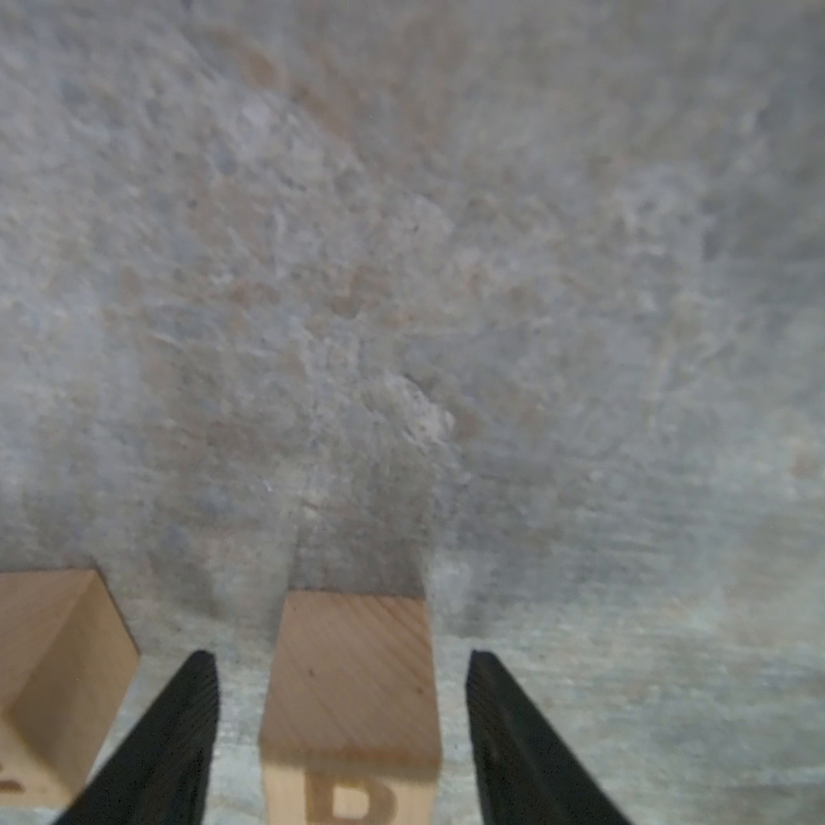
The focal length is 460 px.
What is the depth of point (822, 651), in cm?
9.8
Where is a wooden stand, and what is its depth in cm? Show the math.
Pixel: (349, 729)
Edge pixels: (265, 708), (436, 708)
Span in the image = 436 − 265 = 171 px
Actual span ≈ 2.9 cm
Depth = focal length × actual span ÷ span in the image = 460 × 2.9 ÷ 171 = 7.8 cm
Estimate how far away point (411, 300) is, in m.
0.069
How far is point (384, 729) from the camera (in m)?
0.076
